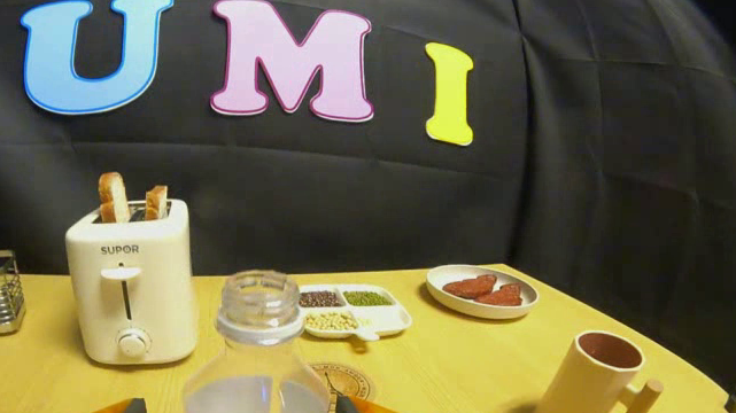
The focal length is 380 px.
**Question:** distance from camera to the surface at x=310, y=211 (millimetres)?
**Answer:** approximately 752 mm

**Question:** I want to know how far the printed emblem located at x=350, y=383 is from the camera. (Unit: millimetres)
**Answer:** approximately 314 mm

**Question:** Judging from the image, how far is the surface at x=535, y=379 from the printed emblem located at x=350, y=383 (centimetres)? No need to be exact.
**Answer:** approximately 21 cm

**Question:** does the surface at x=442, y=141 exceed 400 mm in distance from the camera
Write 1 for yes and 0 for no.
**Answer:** 1

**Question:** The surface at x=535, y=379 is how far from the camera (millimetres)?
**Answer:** approximately 343 mm

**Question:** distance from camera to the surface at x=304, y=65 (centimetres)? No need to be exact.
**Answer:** approximately 72 cm

